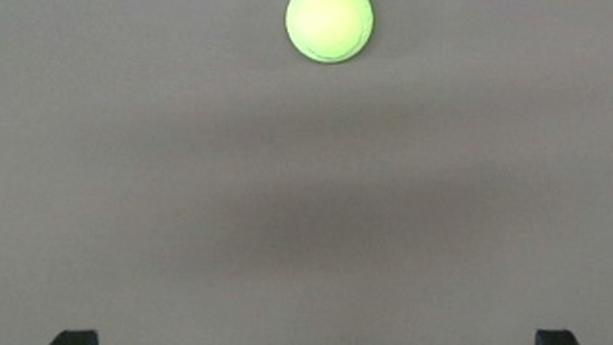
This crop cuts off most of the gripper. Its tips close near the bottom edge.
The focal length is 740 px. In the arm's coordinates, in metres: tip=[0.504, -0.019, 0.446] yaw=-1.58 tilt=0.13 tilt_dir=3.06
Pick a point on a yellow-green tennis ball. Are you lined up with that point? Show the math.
Yellow-green tennis ball: at (328, 8)
Spot straight below the gripper: (356, 31)
Error right in the image: about -0.020 m
Error up in the image: about 0.018 m
Image right, in the arm's axes = (cos(yaw), sin(yaw)) = (cos(-1.58), sin(-1.58)) = (-0.009, -1.000)
Image up, in the arm's axes = (-sin(yaw), cos(yaw)) = (1.000, -0.009)
Move = error right * image right + error up * image up = -0.020 * (-0.009, -1.000) + 0.018 * (1.000, -0.009) = (0.018, 0.020) m
New position = tip + move = (0.504, -0.019) + (0.018, 0.020) = (0.522, 0.001) m
Distance to move = sqrt(0.018^2 + 0.020^2) = 0.027 m
Lined up (within 0.02 m)? 0.027 >= 0.02, so no
